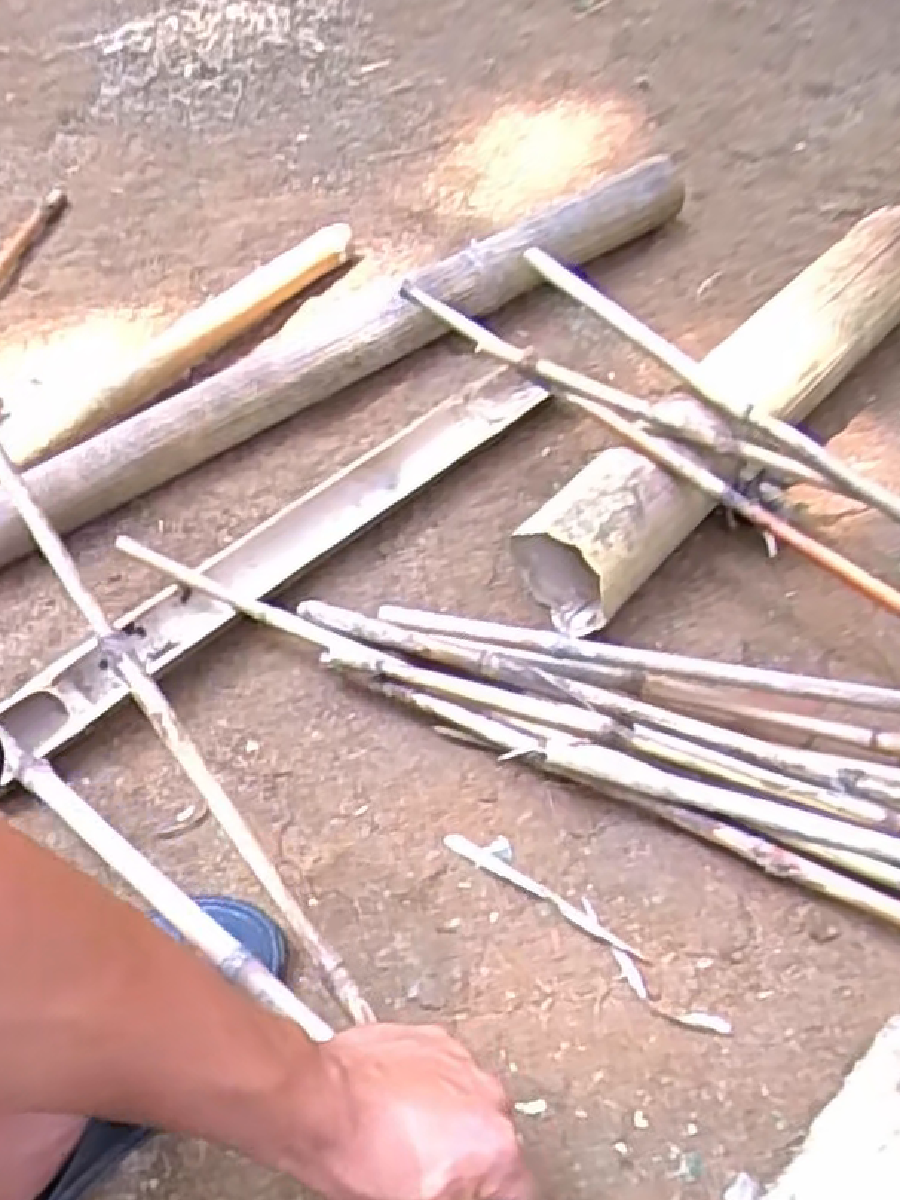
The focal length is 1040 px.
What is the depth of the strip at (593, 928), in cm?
62.7
